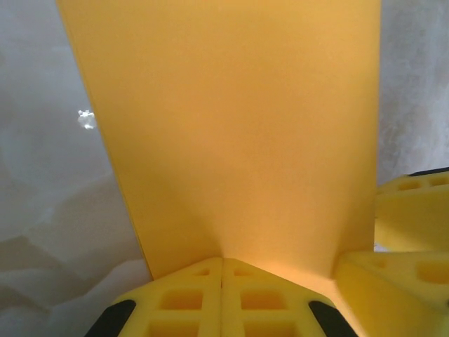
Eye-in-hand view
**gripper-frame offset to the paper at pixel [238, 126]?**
Right by 5 mm, up by 47 mm, forward by 12 mm.

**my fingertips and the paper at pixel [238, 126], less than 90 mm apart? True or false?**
True.

